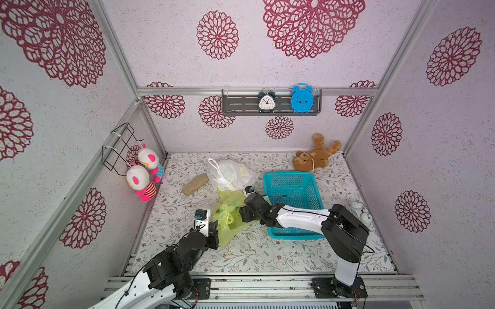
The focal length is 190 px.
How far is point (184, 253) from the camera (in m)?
0.52
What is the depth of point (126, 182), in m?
0.86
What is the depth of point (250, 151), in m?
1.28
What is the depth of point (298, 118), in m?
1.10
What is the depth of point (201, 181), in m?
1.06
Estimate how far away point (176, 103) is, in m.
1.01
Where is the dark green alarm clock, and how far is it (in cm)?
(266, 101), 91.5 cm
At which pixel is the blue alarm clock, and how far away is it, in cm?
(302, 98), 91.7 cm
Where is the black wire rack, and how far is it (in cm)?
(115, 151), 76.9 cm
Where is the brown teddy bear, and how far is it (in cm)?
(303, 162), 107.5 cm
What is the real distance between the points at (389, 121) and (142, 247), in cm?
129.2
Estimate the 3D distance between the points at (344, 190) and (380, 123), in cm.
38.4
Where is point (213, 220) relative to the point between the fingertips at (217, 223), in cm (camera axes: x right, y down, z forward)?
-1.2, -1.6, -2.3
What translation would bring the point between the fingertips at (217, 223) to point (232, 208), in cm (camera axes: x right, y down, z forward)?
5.7, -5.5, 2.4
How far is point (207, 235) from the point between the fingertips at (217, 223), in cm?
10.5
